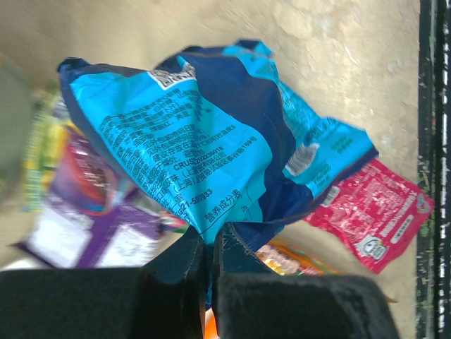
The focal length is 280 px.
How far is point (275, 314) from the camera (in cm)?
2.9
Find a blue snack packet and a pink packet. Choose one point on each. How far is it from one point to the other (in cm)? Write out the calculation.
Blue snack packet: at (206, 130), depth ≈ 12.1 cm
Pink packet: at (375, 211), depth ≈ 25.4 cm
Gap in the image plane ≈ 15.6 cm
Depth gap = 25.4 - 12.1 = 13.3 cm
Distance = sqrt(gap in the image plane^2 + depth gap^2) = sqrt(15.6^2 + 13.3^2) = 20.5 cm
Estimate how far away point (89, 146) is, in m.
0.222
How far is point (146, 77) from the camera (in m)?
0.130
